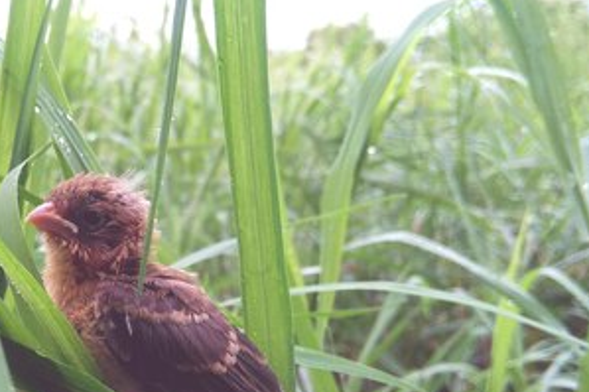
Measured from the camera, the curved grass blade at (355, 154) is 0.567 m away.
